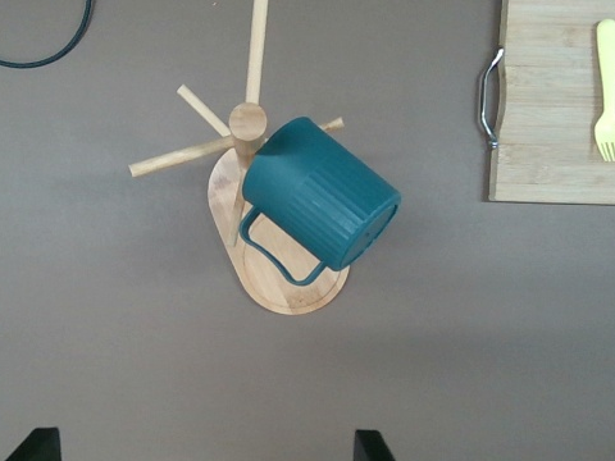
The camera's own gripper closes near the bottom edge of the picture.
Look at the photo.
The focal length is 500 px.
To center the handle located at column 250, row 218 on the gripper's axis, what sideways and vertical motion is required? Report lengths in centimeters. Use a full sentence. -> To center the handle located at column 250, row 218 on the tool axis, the gripper moves 1.9 centimeters right and 8.4 centimeters up.
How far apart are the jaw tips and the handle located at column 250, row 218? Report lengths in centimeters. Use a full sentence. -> From the fingertips, the distance to the handle located at column 250, row 218 comes to 25.4 centimeters.
